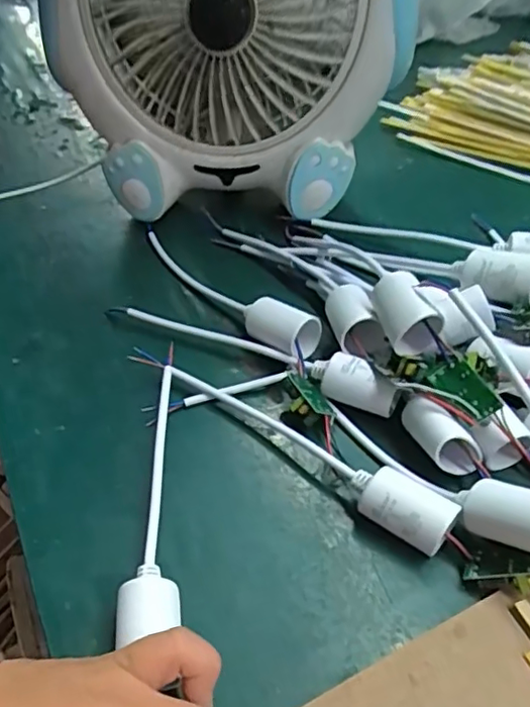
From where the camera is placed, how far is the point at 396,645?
25.8 cm

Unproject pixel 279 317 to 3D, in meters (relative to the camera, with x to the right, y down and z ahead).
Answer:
(0.008, -0.019, 0.377)

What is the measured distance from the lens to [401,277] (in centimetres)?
34.5

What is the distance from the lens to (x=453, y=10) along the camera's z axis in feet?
2.402

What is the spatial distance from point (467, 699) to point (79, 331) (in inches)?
12.68

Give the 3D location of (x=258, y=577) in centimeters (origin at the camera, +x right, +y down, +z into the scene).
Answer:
(-0.3, 11.0, 27.7)

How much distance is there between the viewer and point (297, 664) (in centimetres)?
25.0

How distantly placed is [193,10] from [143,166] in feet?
0.358

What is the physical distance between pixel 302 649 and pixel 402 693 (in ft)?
0.151

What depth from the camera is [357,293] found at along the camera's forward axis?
376 mm

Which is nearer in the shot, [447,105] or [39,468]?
[39,468]

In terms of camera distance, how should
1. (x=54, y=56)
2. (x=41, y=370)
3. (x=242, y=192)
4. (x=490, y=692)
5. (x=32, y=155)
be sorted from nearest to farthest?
(x=490, y=692)
(x=41, y=370)
(x=54, y=56)
(x=242, y=192)
(x=32, y=155)

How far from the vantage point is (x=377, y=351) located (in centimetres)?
36.7

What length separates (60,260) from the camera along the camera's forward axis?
471 mm

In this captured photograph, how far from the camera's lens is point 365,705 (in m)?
0.235

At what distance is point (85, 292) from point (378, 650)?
320 mm

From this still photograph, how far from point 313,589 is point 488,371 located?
14.9 centimetres

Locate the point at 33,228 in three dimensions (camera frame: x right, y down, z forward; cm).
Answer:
(-19.5, -10.0, 50.9)

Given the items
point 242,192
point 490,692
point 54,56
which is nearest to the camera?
point 490,692

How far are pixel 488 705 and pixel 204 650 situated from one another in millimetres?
125

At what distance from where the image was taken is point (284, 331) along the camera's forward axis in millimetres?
373

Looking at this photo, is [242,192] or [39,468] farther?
[242,192]
